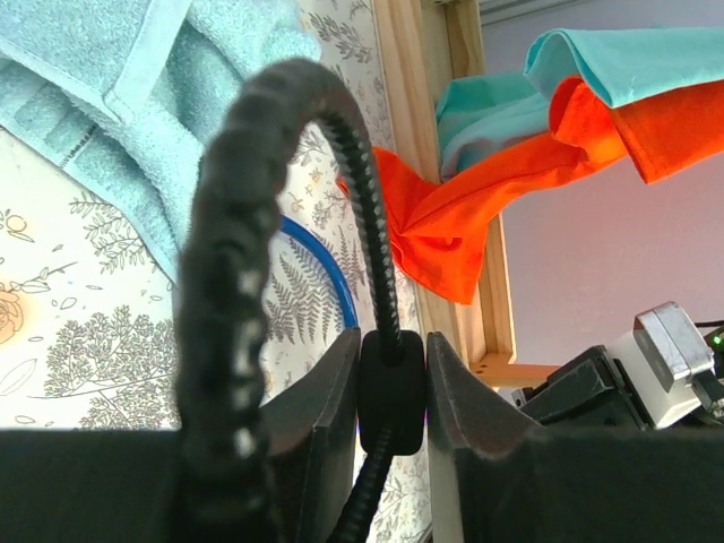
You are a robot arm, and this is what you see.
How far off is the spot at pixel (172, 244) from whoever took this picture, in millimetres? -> Around 299 millimeters.
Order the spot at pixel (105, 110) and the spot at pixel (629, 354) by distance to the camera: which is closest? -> The spot at pixel (105, 110).
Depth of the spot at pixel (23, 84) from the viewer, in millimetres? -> Around 235 millimeters.
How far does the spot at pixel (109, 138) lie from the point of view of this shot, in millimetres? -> Around 264 millimeters.
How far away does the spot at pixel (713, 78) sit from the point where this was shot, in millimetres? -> Around 311 millimeters.
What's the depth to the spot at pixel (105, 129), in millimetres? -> Around 245 millimeters.
